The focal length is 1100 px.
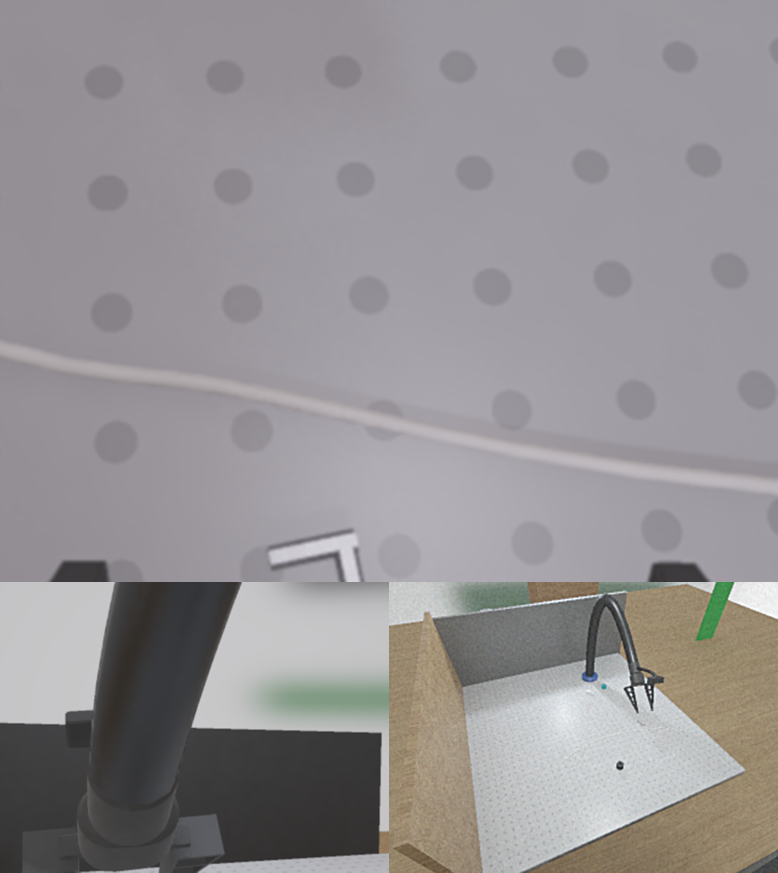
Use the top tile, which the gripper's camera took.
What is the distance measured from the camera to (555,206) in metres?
0.229

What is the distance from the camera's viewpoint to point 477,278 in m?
0.222

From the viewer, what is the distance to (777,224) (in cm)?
23.5

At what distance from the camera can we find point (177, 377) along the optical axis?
8.02 inches

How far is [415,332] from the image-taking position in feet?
0.710

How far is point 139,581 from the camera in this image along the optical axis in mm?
195

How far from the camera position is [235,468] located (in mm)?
203
